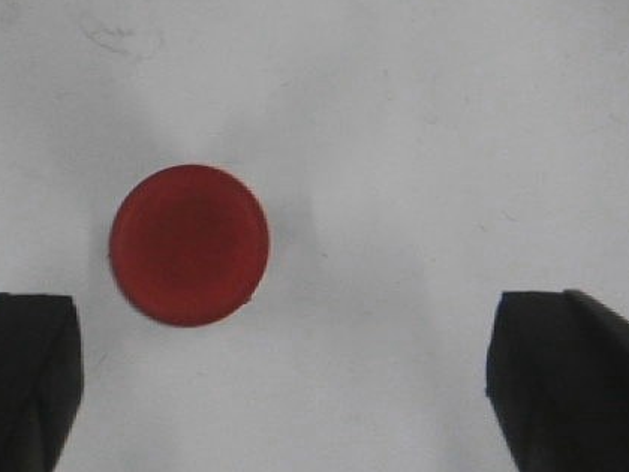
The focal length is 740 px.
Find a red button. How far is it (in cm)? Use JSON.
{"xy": [190, 231], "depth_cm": 18.1}
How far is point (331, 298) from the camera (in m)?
0.252
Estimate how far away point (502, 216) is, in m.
0.262
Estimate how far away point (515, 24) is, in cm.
27.5
